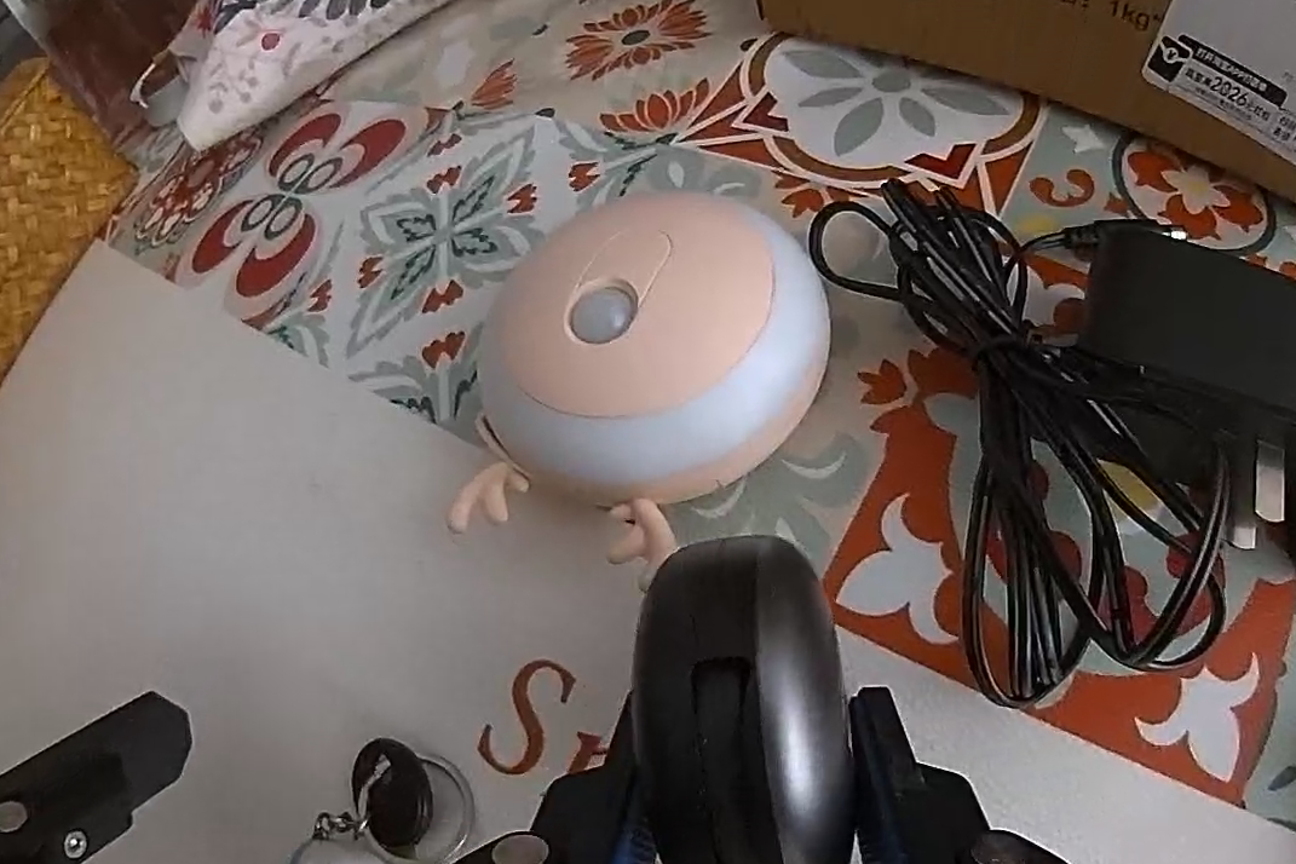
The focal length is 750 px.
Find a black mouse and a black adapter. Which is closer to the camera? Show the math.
Black mouse: pixel (742, 738), depth ≈ 8.4 cm
Black adapter: pixel (1219, 334), depth ≈ 11.6 cm
Comparison: 8.4 < 11.6
Closer to the camera: black mouse
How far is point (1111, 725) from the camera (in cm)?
12.3
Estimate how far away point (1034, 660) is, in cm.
11.4
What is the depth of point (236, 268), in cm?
20.7
